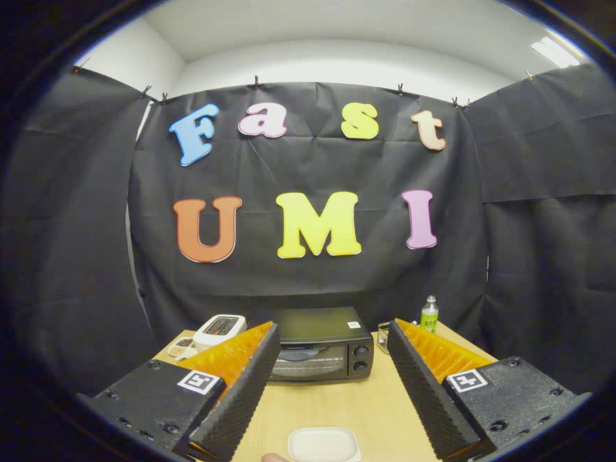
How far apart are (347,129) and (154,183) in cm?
103.8

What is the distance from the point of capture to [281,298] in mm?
897

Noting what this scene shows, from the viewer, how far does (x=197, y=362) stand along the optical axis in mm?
85

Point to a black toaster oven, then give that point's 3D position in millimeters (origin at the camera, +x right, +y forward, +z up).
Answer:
[321,345], at (25, 465, -298)

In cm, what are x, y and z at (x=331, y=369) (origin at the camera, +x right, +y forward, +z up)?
(4.9, 48.4, -40.2)

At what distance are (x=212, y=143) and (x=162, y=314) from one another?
3.261ft

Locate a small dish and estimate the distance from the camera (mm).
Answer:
(181, 347), 646 mm

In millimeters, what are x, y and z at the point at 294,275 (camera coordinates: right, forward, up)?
(-55, 922, -205)

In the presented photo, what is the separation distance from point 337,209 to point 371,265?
1.025 feet

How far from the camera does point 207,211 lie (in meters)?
0.97

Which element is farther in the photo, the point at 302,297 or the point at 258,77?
the point at 258,77

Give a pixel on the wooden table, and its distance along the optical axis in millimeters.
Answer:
[330, 405], 400 millimeters

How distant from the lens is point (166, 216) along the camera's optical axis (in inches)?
37.71

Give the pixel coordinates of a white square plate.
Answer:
[324,445]

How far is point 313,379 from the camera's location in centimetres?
49.6

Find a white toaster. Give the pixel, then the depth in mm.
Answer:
(218, 330), 590 mm

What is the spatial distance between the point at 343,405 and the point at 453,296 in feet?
2.68

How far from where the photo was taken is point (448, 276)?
0.93 meters

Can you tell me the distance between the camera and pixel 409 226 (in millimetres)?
951

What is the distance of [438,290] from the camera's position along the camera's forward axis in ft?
3.03

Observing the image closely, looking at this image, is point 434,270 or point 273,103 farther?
point 273,103

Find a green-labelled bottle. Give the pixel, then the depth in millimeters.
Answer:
(430, 314), 620 millimeters

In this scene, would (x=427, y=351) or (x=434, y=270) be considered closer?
(x=427, y=351)
